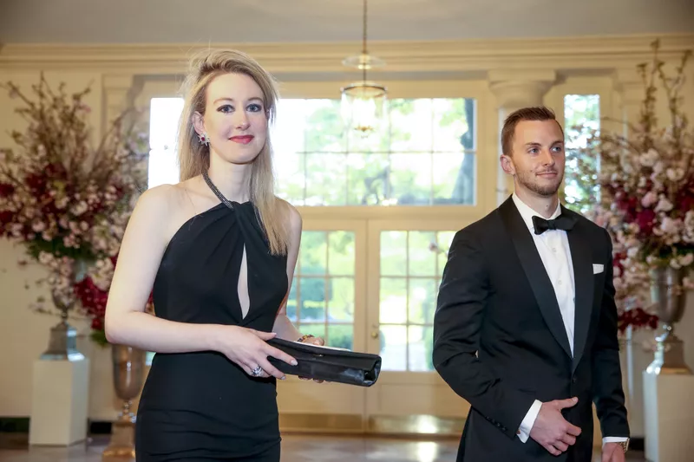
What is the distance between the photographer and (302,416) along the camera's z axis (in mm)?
7156

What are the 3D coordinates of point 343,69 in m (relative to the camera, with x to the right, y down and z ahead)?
(-0.03, -1.38, 7.02)

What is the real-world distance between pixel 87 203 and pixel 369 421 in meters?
2.99

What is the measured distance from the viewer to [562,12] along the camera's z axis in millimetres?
6078

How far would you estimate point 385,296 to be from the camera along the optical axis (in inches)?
286

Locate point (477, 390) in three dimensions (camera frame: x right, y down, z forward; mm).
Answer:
(333, 408, 2102)

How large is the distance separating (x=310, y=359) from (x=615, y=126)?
6.03 metres

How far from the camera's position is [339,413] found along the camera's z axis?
23.5ft

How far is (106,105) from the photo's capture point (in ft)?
23.9

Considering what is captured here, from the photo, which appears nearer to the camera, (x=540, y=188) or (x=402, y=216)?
(x=540, y=188)

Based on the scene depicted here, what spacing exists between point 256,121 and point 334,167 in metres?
5.50

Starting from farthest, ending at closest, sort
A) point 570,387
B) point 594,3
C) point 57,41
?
point 57,41
point 594,3
point 570,387

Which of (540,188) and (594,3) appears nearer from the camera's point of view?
(540,188)

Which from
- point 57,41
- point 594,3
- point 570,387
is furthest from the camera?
point 57,41

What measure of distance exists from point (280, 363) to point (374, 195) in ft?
19.0

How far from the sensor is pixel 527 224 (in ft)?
7.69

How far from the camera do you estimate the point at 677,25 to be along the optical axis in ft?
20.9

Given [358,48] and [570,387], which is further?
[358,48]

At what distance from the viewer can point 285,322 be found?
2121 millimetres

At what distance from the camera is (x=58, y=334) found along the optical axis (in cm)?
648

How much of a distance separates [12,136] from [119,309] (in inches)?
217

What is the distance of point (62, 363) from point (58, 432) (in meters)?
0.53

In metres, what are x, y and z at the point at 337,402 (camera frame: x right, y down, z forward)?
(-0.08, 1.50, 7.17)
